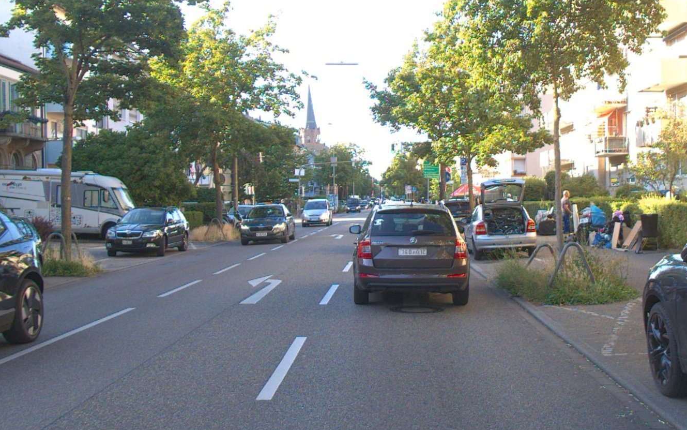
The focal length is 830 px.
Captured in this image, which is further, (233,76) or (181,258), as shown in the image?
(233,76)

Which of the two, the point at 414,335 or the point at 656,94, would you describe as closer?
the point at 414,335

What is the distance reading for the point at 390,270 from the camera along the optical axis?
11427 millimetres

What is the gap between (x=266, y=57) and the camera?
110 feet

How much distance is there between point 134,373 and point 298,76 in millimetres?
29223

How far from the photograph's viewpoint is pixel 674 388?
6.47 m

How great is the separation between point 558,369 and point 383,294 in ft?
14.1

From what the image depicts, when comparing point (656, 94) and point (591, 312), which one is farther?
point (656, 94)

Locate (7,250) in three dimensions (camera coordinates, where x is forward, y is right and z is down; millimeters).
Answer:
(9416, -3658, 369)

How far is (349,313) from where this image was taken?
11626 millimetres

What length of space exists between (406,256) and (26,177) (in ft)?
95.4

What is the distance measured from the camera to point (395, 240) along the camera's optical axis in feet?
37.6

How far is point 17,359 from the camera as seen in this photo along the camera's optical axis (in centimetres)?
882

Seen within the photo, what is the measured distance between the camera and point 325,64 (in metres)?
41.7

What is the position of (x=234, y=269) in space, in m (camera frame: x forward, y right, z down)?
(20.10, -2.57, 1.23)

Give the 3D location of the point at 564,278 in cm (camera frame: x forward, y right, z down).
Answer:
(1313, 353, 97)

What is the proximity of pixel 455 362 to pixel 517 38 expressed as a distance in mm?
7358

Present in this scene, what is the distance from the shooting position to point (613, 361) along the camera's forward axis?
7937 millimetres

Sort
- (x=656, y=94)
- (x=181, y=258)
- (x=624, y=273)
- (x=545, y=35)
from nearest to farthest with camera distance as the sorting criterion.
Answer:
(x=545, y=35) < (x=624, y=273) < (x=181, y=258) < (x=656, y=94)

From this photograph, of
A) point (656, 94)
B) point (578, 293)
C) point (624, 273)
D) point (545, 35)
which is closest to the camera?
point (578, 293)

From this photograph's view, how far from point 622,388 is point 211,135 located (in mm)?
28443

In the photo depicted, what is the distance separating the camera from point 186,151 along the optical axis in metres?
33.5

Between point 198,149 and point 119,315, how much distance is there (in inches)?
956
